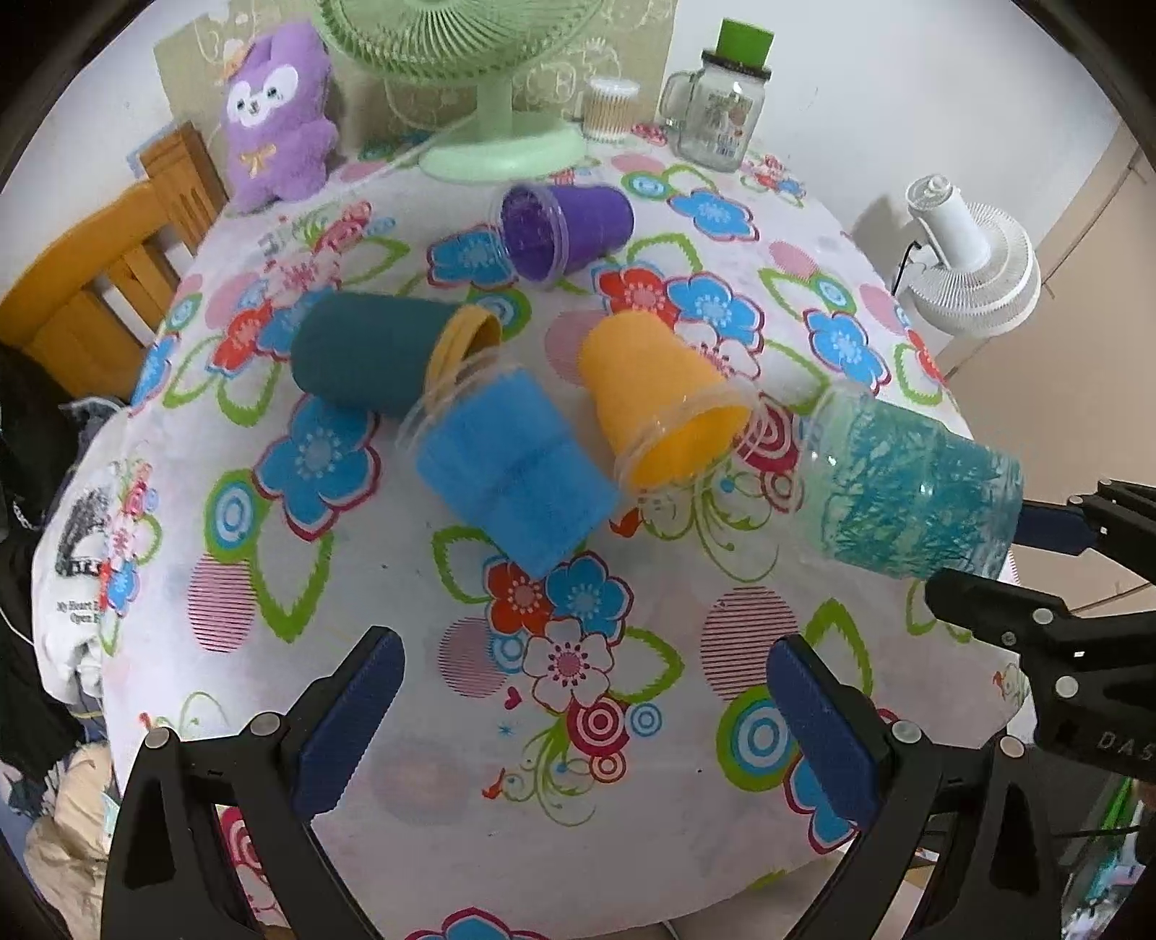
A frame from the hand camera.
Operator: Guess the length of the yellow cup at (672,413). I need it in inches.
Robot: The estimated length of the yellow cup at (672,413) is 3.4 in.
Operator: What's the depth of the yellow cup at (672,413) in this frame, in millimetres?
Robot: The camera is separated from the yellow cup at (672,413) by 164 mm.
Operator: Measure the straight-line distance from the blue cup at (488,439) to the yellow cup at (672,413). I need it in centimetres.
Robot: distance from the blue cup at (488,439) to the yellow cup at (672,413) is roughly 7.0 cm
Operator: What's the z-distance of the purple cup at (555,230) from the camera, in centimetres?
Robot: The z-distance from the camera to the purple cup at (555,230) is 22.1 cm.
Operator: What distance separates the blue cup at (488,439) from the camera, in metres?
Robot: The blue cup at (488,439) sits 0.161 m from the camera.
